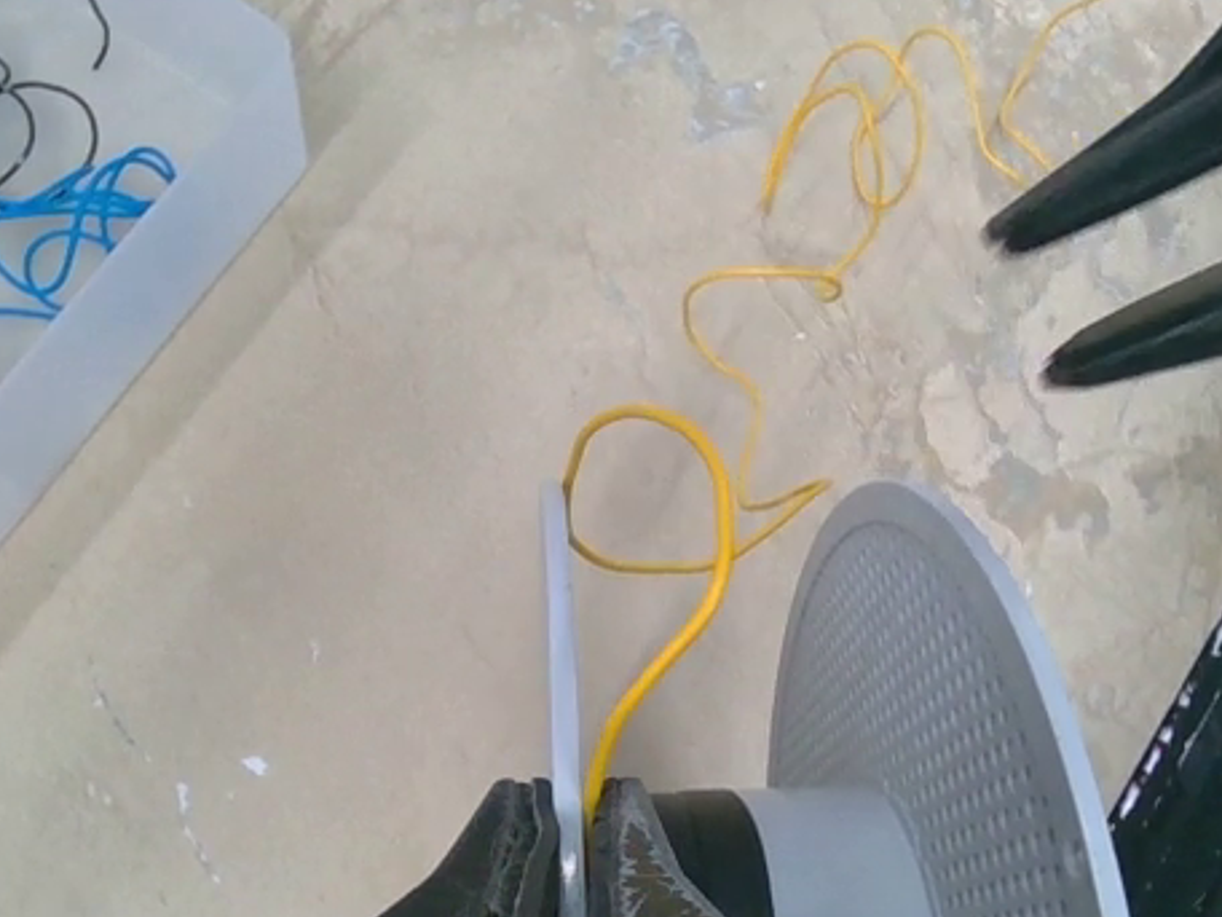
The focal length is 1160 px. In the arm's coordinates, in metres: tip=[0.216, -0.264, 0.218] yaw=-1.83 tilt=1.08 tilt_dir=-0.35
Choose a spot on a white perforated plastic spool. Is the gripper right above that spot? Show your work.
White perforated plastic spool: at (925, 717)
Going straight down, the gripper lands at: (495, 860)
Error right in the image ~ 0.058 m
Error up in the image ~ 0.018 m
Image right, in the arm's axes = (cos(yaw), sin(yaw)) = (cos(-1.83), sin(-1.83)) = (-0.256, -0.967)
Image up, in the arm's axes = (-sin(yaw), cos(yaw)) = (0.967, -0.256)
Move = error right * image right + error up * image up = 0.058 * (-0.256, -0.967) + 0.018 * (0.967, -0.256) = (0.003, -0.061) m
Target = tip + move = (0.216, -0.264) + (0.003, -0.061) = (0.219, -0.325) m
Distance to move = sqrt(0.003**2 + (-0.061)**2) = 0.061 m
Lined up (within 0.02 m)? 0.061 >= 0.02, so no
